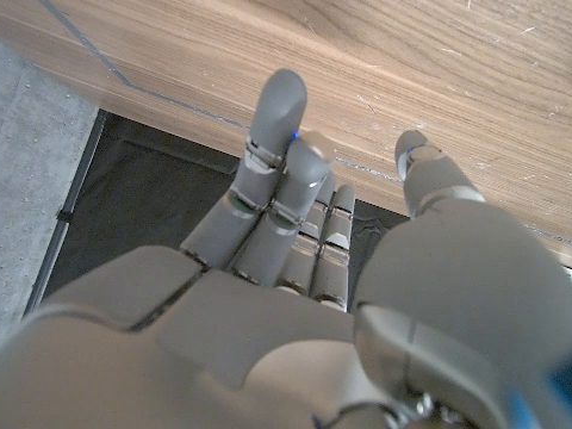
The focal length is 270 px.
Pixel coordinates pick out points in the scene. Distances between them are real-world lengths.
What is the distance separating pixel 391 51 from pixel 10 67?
2.229 ft

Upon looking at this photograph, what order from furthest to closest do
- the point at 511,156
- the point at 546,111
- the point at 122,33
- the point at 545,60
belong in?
the point at 122,33 → the point at 511,156 → the point at 546,111 → the point at 545,60

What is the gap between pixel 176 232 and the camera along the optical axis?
0.712 m

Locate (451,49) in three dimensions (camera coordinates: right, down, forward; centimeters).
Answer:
(11.7, -10.8, 18.1)

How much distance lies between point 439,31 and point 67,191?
87.2 cm

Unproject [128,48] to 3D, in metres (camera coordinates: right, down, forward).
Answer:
(-0.193, -0.190, 0.358)

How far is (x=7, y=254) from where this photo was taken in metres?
0.639

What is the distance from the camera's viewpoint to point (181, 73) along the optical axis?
1.220ft

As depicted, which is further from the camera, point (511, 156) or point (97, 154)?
point (97, 154)

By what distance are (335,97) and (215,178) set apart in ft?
1.601

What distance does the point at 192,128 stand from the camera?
598mm

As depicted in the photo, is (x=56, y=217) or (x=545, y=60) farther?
(x=56, y=217)

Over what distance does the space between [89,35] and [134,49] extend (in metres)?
0.055

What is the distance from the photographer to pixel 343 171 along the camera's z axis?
524 mm

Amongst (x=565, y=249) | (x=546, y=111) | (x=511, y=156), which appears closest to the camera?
(x=546, y=111)

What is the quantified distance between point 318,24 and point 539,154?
25.2cm

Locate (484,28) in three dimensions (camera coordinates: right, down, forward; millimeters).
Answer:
(124, -108, 158)

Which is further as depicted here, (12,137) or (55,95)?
(55,95)

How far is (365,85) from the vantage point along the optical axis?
25.2 centimetres

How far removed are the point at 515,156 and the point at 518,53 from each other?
153 millimetres

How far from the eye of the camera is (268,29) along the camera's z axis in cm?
23.3

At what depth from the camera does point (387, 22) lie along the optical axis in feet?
0.594

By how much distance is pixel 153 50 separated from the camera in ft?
1.118
